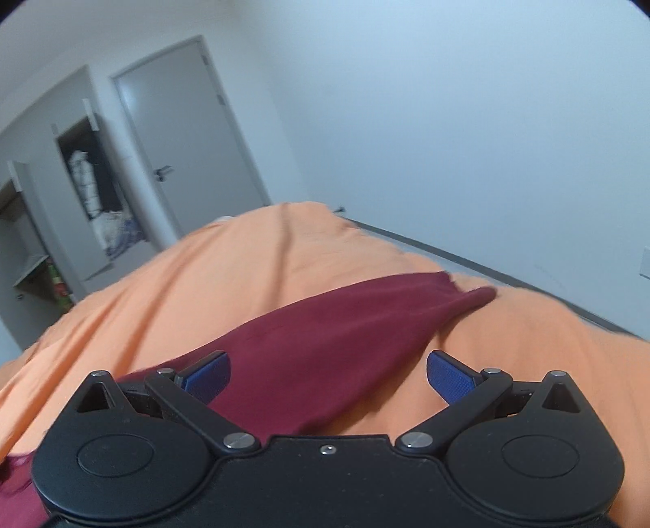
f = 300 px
Q: From this vantage point, how far off is the point at <539, 280>?
A: 1.05 m
Q: Which of the two, the point at <438, 238> or the point at <93, 146>, is further from the camera?
A: The point at <93, 146>
Q: How much more depth does the point at <107, 180> have than the point at <515, 195>?
A: 1.16 m
Q: Please tell me the depth of the point at <304, 293> as seen from the camera.
A: 0.34 m
Q: What's the z-distance of the point at <252, 126> from the camera?
A: 2.52 m
Q: Kindly provide the distance between the point at <539, 280> and the point at <107, 180>.
A: 3.20 m
